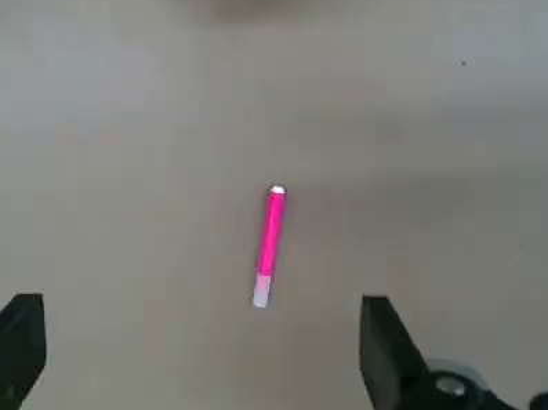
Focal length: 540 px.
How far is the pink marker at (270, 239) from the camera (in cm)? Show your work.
True span: about 13.5 cm
Opposite edges: (259, 307), (279, 186)
Span in the image = sqrt((279 - 259)^2 + (307 - 186)^2) = 123 px
Distance from the camera = focal length * true span / span in the image = 540 * 13.5 / 123 = 59.3 cm
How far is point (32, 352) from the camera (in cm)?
13.2
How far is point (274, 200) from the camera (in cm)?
57.3
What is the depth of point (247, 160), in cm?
58.0
